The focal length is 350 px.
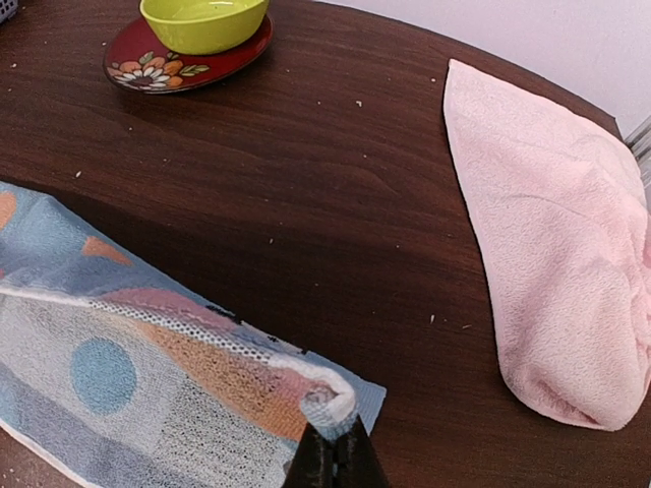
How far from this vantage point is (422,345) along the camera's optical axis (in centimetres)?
18.9

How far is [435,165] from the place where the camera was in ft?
0.799

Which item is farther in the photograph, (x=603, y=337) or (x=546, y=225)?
(x=546, y=225)

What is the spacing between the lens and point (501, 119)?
27.2 centimetres

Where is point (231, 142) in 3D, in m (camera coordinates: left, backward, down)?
(0.070, -0.230, -0.070)

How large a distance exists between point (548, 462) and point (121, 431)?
25.6 cm

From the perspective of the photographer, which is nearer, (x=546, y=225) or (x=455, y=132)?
(x=546, y=225)

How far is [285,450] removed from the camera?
145 mm

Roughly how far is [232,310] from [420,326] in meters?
0.108

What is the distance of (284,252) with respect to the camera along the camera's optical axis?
202mm

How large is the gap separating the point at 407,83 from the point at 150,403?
0.303 metres

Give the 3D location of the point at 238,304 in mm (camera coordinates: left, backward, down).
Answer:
(51, -186, 35)

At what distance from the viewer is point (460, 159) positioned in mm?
246

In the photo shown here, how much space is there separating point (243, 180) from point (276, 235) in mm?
45

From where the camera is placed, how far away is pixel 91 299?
145 mm

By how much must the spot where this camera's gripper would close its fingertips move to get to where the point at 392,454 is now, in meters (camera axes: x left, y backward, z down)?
(-0.032, -0.069, 0.062)

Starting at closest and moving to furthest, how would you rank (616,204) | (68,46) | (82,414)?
(82,414) → (616,204) → (68,46)

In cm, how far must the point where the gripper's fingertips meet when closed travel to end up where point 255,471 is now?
8.4

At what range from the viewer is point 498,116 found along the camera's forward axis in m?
0.272

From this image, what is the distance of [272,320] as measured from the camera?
185 mm

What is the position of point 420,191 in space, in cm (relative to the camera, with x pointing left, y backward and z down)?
(-6.2, -23.1, -3.4)

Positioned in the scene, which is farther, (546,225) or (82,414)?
(546,225)

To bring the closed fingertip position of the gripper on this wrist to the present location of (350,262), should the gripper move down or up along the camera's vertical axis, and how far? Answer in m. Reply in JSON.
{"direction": "up", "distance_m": 0.042}

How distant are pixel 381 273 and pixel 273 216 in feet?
0.246

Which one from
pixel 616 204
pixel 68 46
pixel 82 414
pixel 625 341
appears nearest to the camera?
pixel 82 414

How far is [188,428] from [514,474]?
0.192 metres

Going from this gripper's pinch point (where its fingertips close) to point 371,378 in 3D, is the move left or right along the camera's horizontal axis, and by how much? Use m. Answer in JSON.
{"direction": "right", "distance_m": 0.021}
